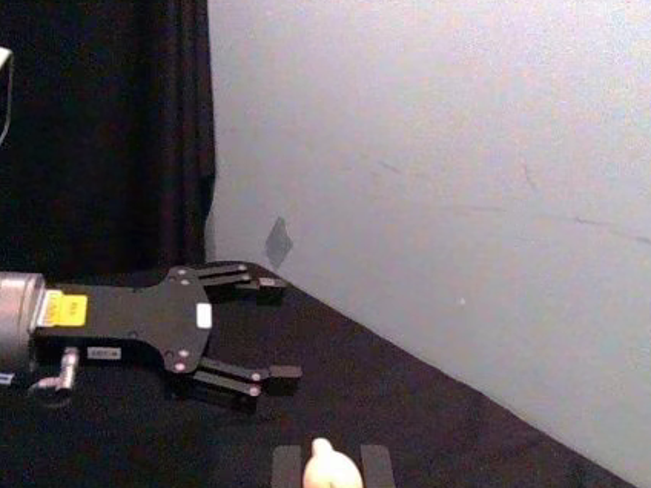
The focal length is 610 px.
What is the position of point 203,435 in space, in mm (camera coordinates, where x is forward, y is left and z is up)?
(465, 96, -150)

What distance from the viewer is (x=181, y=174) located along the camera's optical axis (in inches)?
37.77

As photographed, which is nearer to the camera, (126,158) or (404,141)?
(404,141)

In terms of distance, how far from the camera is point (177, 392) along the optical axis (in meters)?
0.332

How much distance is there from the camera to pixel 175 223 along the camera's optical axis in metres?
0.972

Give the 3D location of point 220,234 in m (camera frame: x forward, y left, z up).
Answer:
(0.995, 0.174, 0.016)

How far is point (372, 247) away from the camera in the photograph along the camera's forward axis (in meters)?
0.677

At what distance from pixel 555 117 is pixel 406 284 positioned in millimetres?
233

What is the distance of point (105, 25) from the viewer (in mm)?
878

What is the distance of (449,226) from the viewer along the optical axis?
580 millimetres

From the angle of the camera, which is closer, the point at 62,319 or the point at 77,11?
the point at 62,319

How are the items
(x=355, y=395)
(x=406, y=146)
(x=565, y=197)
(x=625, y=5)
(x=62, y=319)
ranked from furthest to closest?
(x=406, y=146) → (x=355, y=395) → (x=565, y=197) → (x=625, y=5) → (x=62, y=319)

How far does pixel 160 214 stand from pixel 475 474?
2.224 ft

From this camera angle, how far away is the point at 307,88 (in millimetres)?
741

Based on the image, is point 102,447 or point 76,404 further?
point 76,404

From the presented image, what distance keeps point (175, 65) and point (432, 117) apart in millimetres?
490

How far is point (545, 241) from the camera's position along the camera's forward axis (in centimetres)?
49.5

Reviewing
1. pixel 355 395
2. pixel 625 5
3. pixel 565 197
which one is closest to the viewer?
pixel 625 5

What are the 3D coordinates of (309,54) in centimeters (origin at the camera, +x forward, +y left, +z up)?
(73.0, 2.0, 22.5)

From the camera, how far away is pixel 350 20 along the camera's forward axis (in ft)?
2.174

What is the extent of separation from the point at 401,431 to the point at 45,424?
0.929 ft

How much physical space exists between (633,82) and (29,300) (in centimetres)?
41.1

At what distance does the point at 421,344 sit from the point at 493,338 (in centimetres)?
9.7
